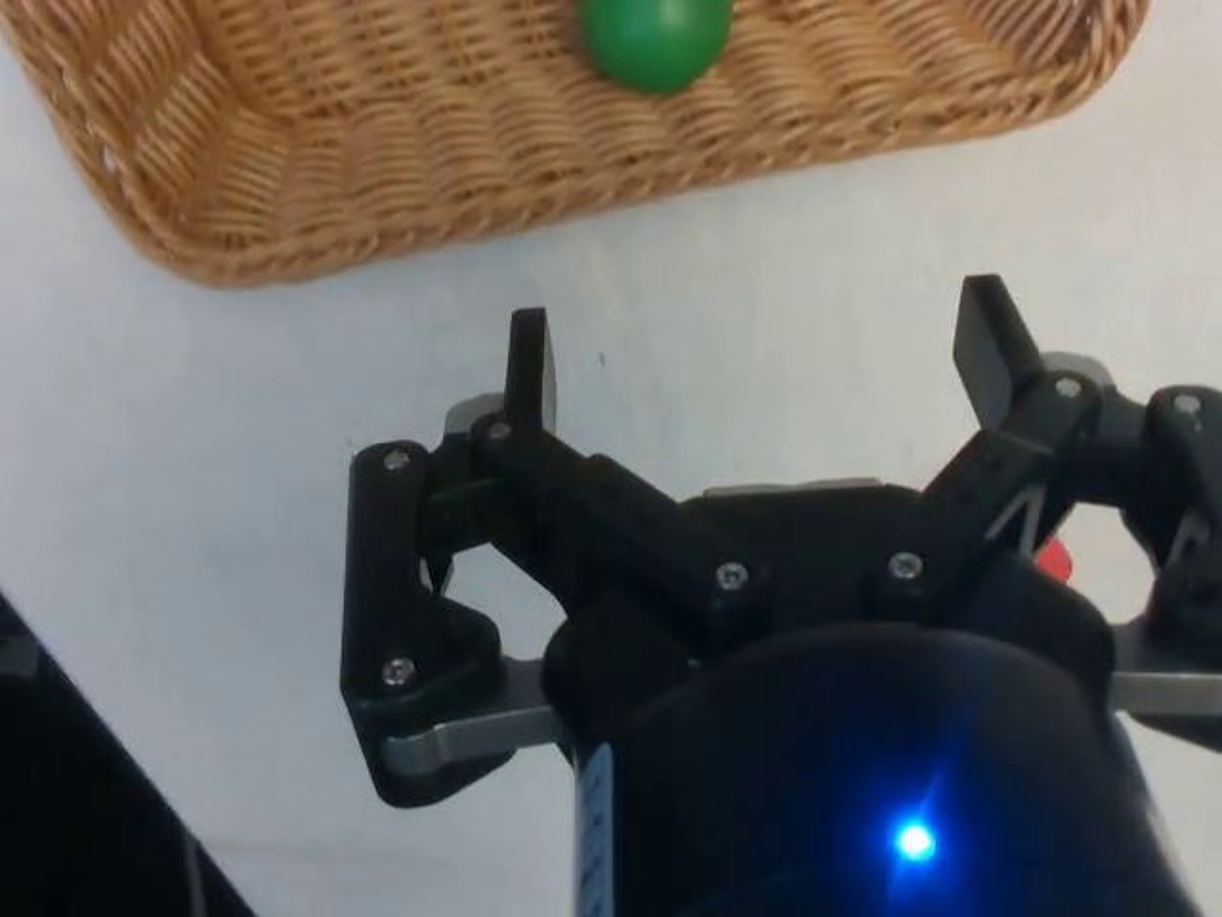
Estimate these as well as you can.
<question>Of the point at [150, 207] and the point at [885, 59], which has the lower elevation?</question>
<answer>point at [885, 59]</answer>
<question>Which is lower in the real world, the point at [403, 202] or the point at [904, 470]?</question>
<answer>point at [904, 470]</answer>
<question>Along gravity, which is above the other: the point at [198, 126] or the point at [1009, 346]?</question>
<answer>point at [1009, 346]</answer>
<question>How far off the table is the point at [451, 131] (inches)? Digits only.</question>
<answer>1.2</answer>
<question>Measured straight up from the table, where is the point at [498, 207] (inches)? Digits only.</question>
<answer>2.5</answer>
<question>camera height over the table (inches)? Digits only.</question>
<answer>15.2</answer>
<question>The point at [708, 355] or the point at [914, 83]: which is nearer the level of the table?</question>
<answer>point at [708, 355]</answer>
